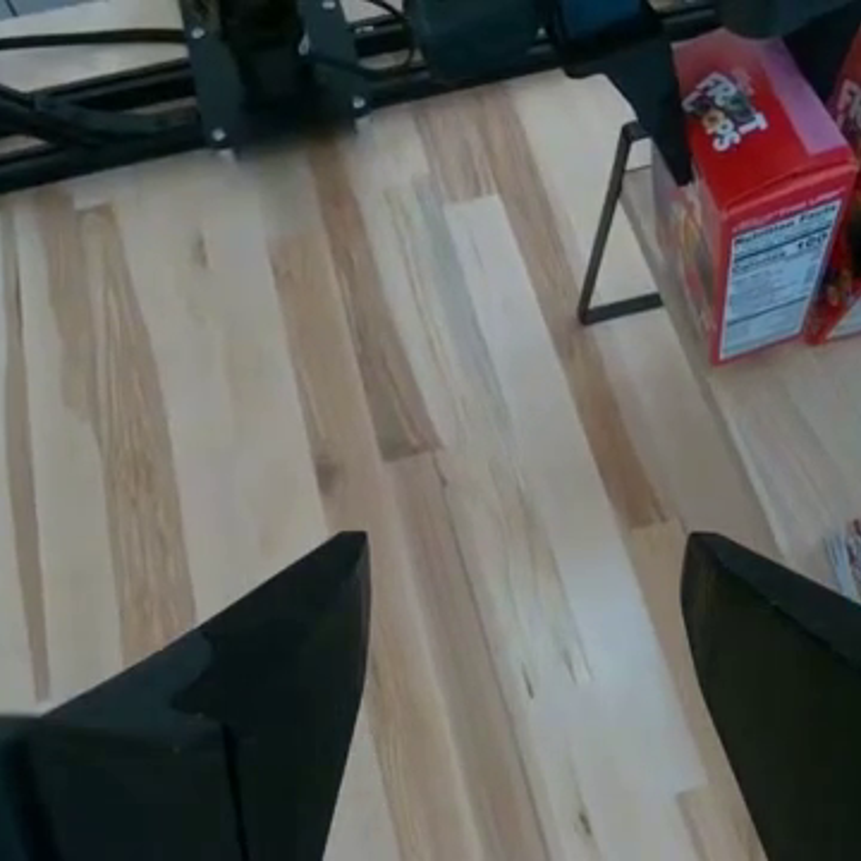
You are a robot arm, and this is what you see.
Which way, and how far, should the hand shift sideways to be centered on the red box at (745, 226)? About 8.2 centimetres to the right.
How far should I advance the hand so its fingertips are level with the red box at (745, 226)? Approximately 16.2 centimetres.
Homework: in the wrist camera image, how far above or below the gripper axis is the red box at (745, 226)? Offset is 3.1 centimetres up.
